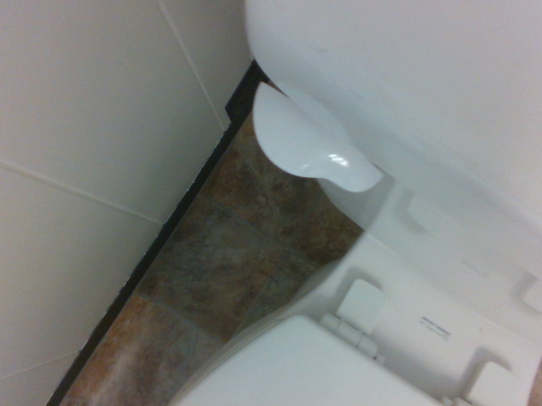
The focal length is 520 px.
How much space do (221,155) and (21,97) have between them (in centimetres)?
51.6

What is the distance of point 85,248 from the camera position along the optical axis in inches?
22.73

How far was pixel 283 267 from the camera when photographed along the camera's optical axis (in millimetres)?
874

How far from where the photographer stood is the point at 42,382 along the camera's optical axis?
0.693 meters

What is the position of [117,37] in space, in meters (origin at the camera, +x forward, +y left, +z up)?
(0.417, 0.123, 0.133)

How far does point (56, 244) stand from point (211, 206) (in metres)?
0.393

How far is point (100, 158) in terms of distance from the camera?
1.630ft

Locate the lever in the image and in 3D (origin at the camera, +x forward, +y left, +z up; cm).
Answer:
(308, 144), at (24.5, -1.8, 2.8)

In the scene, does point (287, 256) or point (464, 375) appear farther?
point (287, 256)

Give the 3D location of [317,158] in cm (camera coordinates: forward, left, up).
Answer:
(24.5, -2.2, 2.1)

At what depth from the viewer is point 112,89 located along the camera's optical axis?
450 mm

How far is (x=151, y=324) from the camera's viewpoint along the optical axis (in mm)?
865

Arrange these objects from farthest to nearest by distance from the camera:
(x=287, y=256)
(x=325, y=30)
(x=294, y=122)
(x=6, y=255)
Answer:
1. (x=287, y=256)
2. (x=6, y=255)
3. (x=294, y=122)
4. (x=325, y=30)

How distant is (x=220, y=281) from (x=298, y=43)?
2.317 feet

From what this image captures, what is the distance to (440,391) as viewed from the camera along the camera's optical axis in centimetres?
50.0

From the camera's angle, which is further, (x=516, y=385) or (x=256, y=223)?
(x=256, y=223)

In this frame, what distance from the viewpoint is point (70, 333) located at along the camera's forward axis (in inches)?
27.21

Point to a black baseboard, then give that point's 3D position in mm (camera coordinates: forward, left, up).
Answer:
(169,220), at (800, 158, -28)

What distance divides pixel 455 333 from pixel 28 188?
41.2 cm
